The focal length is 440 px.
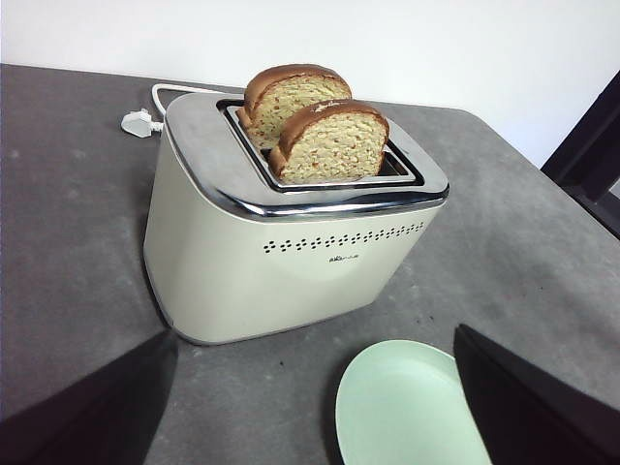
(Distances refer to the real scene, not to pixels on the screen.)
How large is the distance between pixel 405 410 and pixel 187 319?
0.228 metres

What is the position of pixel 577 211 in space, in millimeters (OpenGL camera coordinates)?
(573, 47, -973)

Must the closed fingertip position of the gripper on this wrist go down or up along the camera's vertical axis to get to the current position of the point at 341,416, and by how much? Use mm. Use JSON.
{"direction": "down", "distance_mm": 131}

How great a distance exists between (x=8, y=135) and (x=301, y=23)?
495 millimetres

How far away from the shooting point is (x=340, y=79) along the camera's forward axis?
0.384m

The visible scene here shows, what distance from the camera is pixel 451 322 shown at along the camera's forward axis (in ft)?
1.846

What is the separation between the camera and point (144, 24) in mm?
656

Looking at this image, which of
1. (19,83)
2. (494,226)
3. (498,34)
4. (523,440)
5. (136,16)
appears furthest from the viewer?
(498,34)

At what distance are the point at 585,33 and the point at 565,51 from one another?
6.4 centimetres

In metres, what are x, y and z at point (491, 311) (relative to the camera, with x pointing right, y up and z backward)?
(0.240, -0.108, -0.608)

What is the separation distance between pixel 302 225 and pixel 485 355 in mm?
225

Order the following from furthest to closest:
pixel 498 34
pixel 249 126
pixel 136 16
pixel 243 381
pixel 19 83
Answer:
pixel 498 34
pixel 136 16
pixel 19 83
pixel 243 381
pixel 249 126

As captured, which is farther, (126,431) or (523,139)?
(523,139)

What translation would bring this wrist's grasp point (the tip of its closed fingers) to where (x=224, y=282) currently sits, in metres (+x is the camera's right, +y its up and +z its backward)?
(-0.072, -0.008, -0.212)

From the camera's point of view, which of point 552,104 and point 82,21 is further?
point 552,104

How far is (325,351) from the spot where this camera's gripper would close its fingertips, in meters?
0.345

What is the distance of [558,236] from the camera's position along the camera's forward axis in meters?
0.849

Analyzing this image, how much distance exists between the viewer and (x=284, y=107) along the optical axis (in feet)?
1.206

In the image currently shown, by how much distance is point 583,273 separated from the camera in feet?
2.563

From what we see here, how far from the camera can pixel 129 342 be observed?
1.265 ft

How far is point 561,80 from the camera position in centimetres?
128.8

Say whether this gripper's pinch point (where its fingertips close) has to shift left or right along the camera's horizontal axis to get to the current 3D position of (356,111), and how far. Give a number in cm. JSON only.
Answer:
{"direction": "right", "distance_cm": 2.9}

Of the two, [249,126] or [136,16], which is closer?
[249,126]

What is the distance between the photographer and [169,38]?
0.686 metres

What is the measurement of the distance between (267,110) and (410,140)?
167 mm

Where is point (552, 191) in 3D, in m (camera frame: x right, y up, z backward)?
(0.535, 0.095, -1.006)

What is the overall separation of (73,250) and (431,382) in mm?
387
